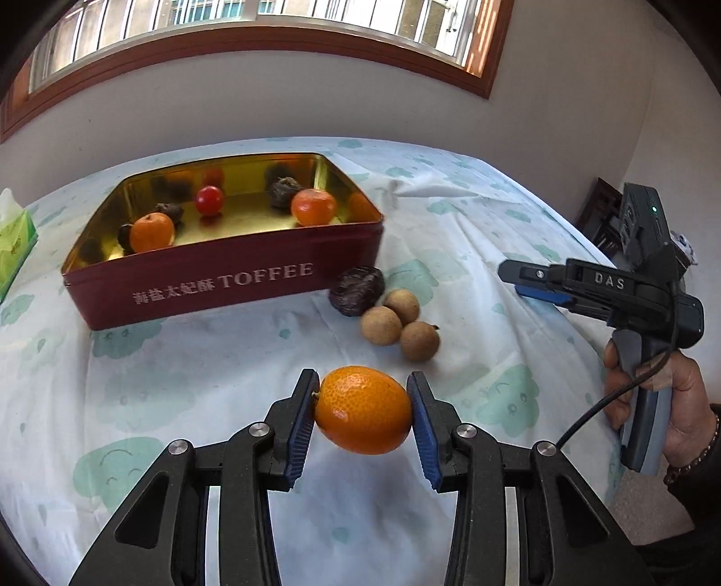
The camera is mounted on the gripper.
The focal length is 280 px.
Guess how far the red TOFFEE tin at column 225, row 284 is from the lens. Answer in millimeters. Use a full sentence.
The camera is separated from the red TOFFEE tin at column 225, row 284 by 157 millimeters.

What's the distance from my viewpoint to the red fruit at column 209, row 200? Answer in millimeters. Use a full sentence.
Measured from the camera, the red fruit at column 209, row 200 is 226 millimeters away.

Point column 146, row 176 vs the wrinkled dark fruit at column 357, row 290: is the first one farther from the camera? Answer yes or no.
Yes

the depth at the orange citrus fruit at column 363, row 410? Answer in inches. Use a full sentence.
The distance between the lens and the orange citrus fruit at column 363, row 410 is 3.7 inches.

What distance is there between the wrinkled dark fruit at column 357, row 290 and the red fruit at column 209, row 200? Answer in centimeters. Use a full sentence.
The distance from the wrinkled dark fruit at column 357, row 290 to the red fruit at column 209, row 200 is 18.2 centimeters.

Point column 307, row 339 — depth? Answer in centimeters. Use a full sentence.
Point column 307, row 339 has a depth from the camera of 16.2 centimeters.

